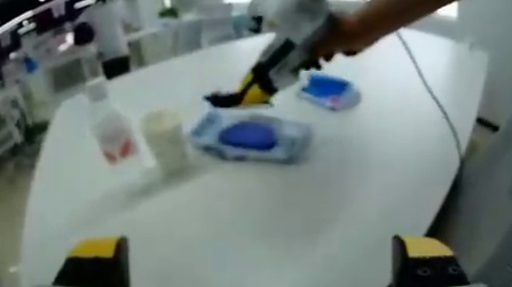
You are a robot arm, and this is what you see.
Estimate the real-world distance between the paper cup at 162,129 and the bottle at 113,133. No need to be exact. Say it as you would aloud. Seven centimetres
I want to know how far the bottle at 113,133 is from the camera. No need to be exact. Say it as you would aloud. Twenty-nine centimetres
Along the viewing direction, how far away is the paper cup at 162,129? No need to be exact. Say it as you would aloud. Thirty-three centimetres
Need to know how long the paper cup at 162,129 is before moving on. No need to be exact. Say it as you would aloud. Eleven centimetres
